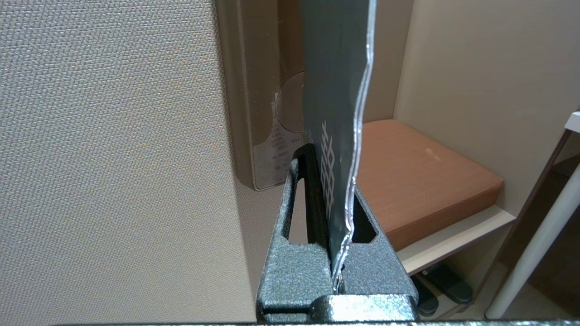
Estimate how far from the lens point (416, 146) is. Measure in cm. The depth is 88.5 cm.
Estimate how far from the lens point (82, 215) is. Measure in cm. The depth is 16.1 cm.
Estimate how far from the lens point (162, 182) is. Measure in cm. The depth is 17.4 cm.
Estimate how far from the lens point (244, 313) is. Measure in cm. The depth is 27.5 cm.
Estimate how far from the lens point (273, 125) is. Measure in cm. The depth is 17.0 cm.
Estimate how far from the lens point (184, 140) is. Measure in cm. The depth is 16.7 cm.
